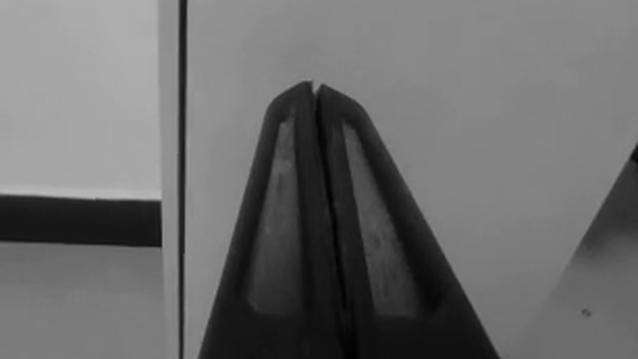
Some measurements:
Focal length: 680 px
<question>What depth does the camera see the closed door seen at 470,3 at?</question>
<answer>6.4 inches</answer>
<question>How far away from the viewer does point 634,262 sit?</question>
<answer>16.2 inches</answer>
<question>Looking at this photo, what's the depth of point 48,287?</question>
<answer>17.2 inches</answer>
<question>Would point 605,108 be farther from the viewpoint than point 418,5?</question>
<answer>yes</answer>
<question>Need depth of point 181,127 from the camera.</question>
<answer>6.9 inches</answer>
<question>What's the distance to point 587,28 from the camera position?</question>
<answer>6.8 inches</answer>
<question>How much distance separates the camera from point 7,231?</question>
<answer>17.7 inches</answer>
